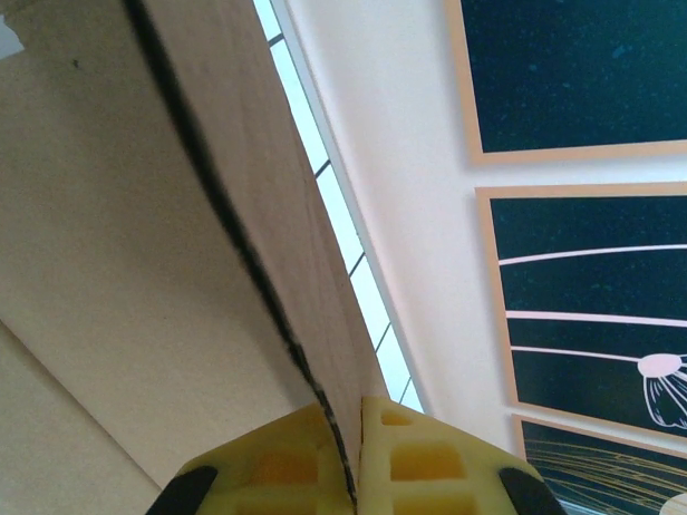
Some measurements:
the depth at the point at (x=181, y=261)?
7.0 inches from the camera.

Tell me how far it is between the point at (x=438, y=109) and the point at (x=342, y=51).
It's about 3.3 inches.

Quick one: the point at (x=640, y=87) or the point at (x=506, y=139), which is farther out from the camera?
The point at (x=506, y=139) is further away.

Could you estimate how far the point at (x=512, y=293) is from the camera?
It's 16.9 inches away.

